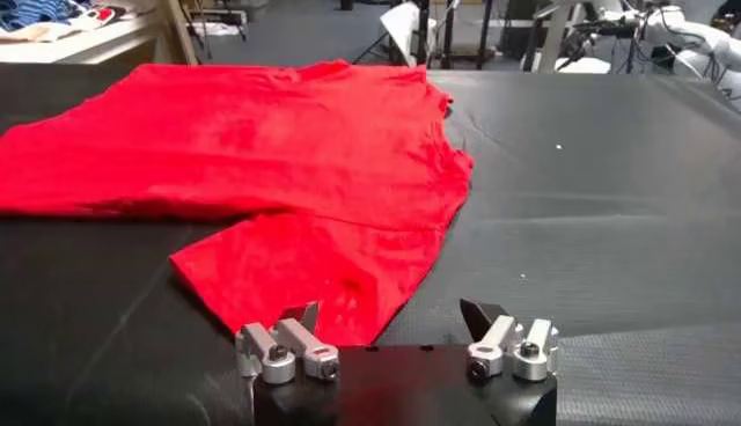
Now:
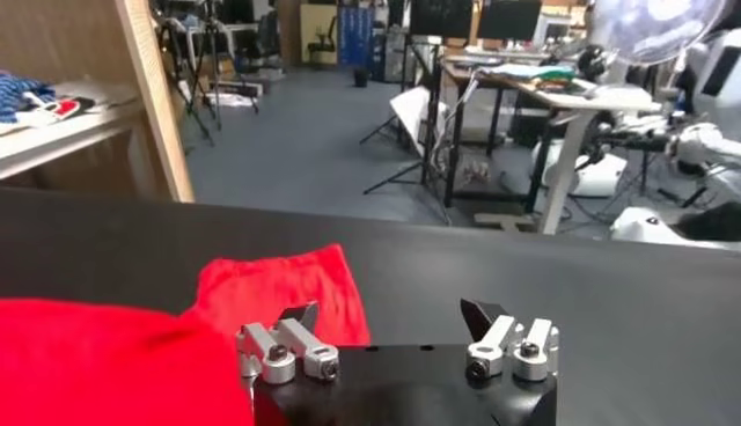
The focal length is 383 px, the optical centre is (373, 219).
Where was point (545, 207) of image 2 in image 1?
hidden
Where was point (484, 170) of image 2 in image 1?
hidden
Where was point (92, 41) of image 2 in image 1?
out of view
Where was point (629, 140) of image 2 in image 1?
[603, 27]
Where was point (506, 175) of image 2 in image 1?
hidden
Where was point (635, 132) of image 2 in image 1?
[609, 20]
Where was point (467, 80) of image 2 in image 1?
out of view
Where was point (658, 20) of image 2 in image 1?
out of view
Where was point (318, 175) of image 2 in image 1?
hidden
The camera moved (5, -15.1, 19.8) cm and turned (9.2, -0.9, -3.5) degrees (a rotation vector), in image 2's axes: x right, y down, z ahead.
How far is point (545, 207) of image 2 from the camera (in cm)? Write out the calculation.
Same point in image 1: hidden, so can't triangulate
Estimated depth ≈ 159.1 cm
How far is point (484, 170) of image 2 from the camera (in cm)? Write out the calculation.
Same point in image 1: hidden, so can't triangulate
Estimated depth ≈ 269.4 cm
